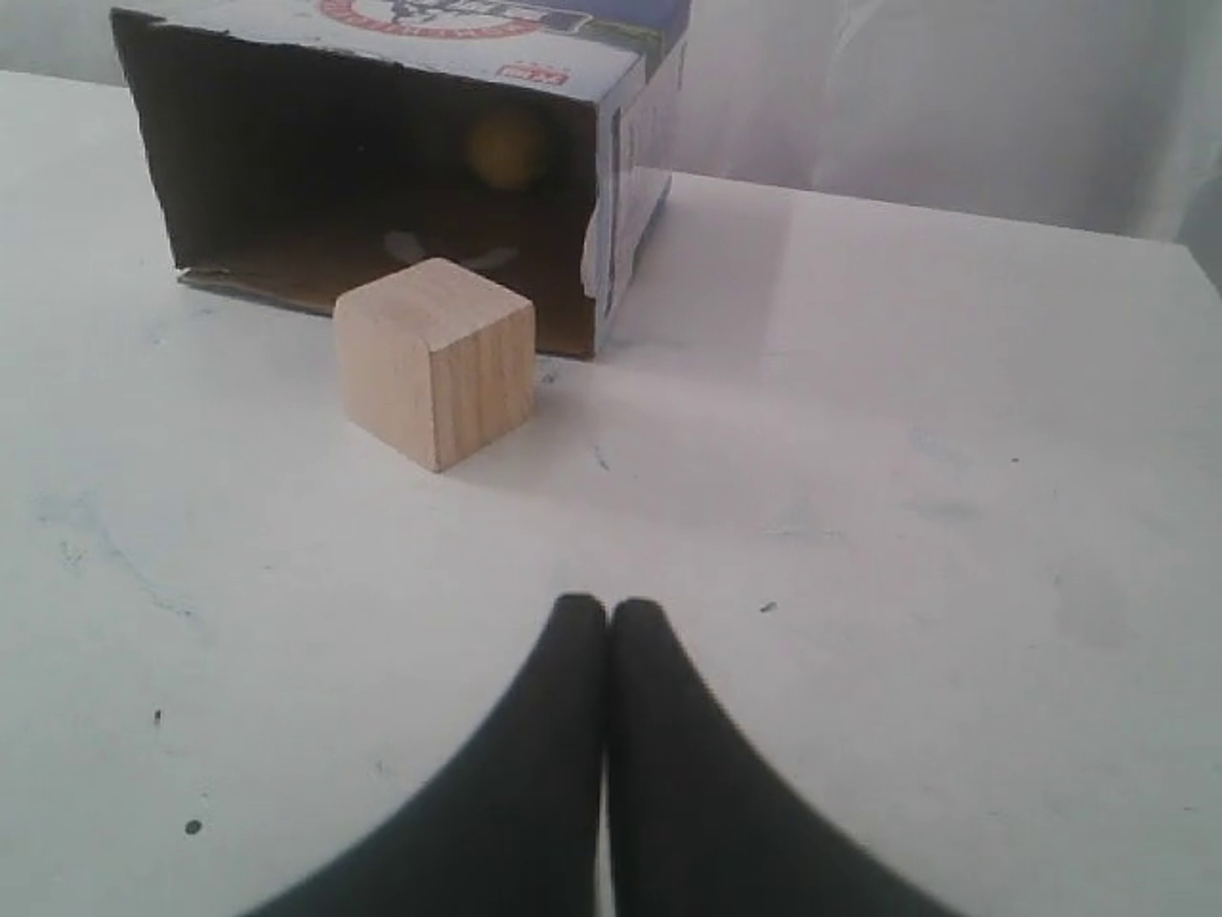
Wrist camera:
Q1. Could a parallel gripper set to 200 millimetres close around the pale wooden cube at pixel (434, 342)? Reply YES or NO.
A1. YES

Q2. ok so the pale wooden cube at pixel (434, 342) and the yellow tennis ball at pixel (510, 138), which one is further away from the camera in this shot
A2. The yellow tennis ball is the more distant one.

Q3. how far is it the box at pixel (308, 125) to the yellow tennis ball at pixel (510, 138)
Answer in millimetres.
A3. They're about 126 millimetres apart.

